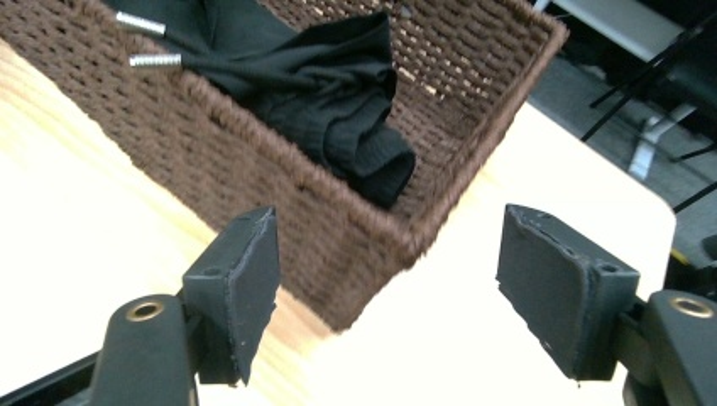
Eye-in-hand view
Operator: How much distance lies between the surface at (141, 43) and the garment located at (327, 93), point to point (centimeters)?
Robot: Somewhere around 10.7cm.
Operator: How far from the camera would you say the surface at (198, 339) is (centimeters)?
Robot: The depth is 6.5cm.
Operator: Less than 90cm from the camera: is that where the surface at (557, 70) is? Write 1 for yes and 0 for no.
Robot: 0
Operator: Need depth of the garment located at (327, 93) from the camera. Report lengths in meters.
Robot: That's 0.242m.
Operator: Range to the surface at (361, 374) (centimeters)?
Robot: 23.3cm from the camera.
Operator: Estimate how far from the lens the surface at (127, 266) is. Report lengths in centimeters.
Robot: 23.0cm.
